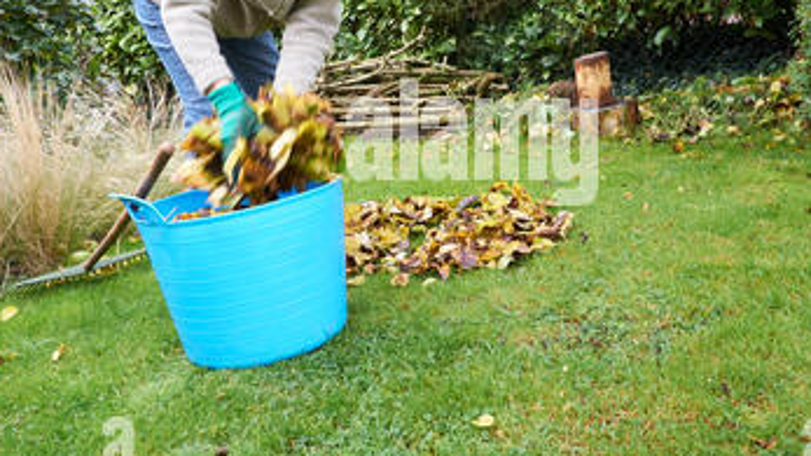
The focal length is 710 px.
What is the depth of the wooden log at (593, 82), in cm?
454.7
